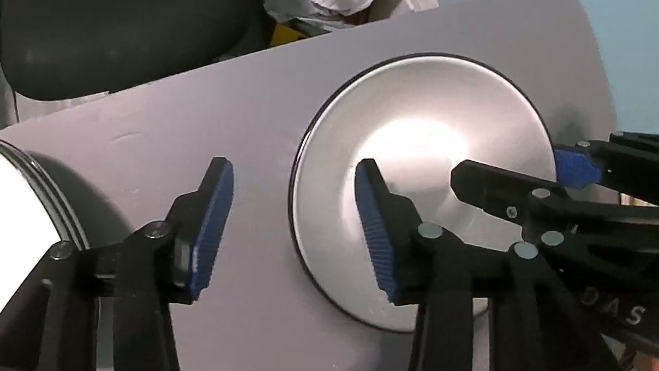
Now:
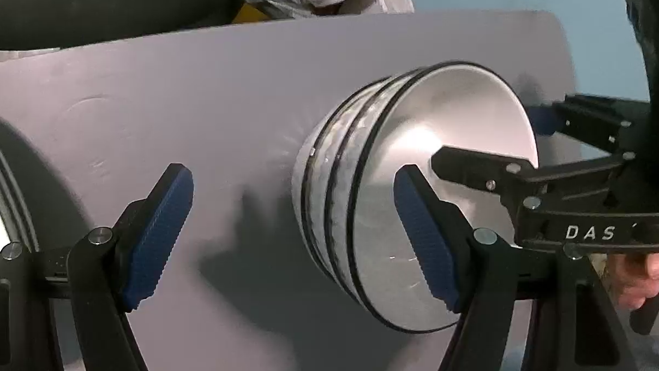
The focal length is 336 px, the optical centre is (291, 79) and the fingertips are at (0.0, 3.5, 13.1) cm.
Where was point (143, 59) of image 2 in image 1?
[178, 94]
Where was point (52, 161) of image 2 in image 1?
[103, 191]
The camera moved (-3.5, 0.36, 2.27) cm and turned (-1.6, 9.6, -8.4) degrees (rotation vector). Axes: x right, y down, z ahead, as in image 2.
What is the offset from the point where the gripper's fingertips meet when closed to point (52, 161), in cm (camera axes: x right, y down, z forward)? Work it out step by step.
Same point in image 1: (103, 191)
Lens distortion: too large to triangulate
Depth ≈ 14.5 cm
Right of the camera ≈ -13.0 cm
Down from the camera ≈ 4.5 cm
From the fingertips = (right, down, depth) - fingertips = (-13.0, 4.5, 14.5) - (0.0, 3.5, 13.1) = (-13.0, 1.0, 1.4) cm
Would the fingertips close on that exact spot? no
